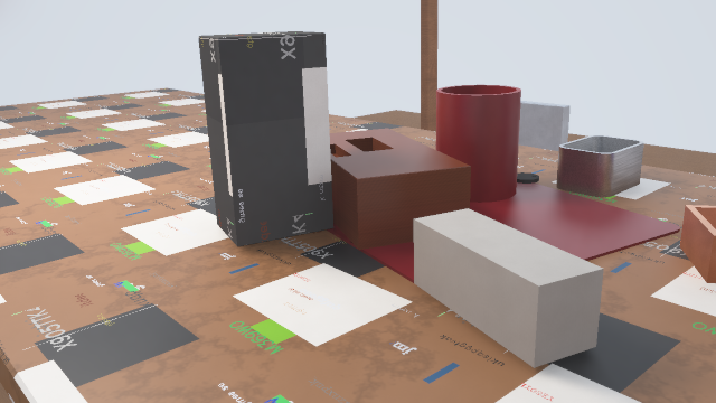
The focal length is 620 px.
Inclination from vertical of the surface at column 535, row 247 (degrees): 90 degrees
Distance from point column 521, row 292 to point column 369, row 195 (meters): 0.16 m
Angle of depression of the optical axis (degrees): 17 degrees
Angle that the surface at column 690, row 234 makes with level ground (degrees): 90 degrees
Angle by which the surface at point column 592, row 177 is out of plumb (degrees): 0 degrees
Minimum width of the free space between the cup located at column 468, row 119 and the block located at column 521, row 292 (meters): 0.15 m
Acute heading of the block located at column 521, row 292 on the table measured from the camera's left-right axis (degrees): 64 degrees
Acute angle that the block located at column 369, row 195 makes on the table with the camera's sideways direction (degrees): 72 degrees
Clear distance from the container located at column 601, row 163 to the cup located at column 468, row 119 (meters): 0.04 m
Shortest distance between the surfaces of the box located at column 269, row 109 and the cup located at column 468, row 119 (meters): 0.12 m
